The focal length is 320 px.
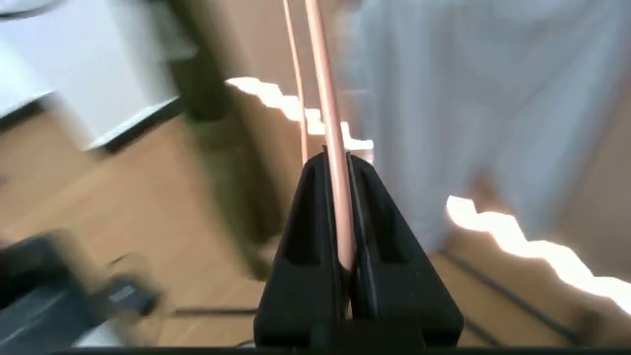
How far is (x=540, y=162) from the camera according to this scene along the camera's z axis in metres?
0.623

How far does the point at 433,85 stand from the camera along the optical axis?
469mm

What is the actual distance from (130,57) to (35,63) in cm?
36.9

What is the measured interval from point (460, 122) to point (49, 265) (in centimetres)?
66.6

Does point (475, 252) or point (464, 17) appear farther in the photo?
point (475, 252)

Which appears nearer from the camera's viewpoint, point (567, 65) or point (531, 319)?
point (567, 65)

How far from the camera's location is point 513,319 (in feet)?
3.134

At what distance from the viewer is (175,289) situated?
3.911 feet

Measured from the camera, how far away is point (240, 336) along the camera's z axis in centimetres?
105.7

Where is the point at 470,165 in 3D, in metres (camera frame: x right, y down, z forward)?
(0.315, -0.026, 0.647)

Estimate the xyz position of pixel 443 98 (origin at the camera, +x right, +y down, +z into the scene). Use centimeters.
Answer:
(19.8, -12.5, 49.4)

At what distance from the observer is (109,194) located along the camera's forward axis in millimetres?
1511

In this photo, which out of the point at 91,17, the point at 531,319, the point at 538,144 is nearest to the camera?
the point at 538,144

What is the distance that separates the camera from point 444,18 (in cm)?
38.8

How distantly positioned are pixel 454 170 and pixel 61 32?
1.579 m

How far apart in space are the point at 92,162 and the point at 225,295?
1120mm

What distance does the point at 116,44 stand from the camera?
1.447 meters

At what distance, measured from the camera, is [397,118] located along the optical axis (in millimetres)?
519

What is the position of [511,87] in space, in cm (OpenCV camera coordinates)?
(30.9, -14.4, 50.1)

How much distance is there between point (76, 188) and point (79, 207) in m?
0.134

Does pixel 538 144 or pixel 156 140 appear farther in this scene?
pixel 156 140

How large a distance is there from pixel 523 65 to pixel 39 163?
7.298 ft

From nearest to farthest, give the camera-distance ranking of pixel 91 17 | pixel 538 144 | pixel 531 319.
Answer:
pixel 538 144 → pixel 531 319 → pixel 91 17
